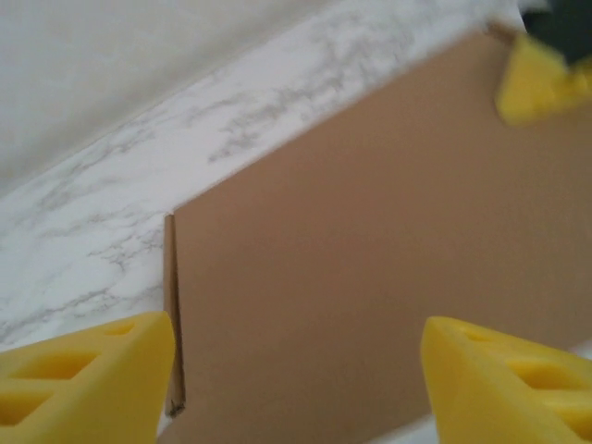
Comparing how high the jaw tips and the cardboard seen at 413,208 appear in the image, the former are lower.
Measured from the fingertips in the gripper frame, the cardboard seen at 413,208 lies 0.065 metres to the right, 0.024 metres down and 0.117 metres forward.
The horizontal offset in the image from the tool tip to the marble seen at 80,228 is 0.233 metres to the left.
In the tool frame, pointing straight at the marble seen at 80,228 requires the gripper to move down.
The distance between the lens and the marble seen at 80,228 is 0.382 metres.
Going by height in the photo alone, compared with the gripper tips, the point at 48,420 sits lower.
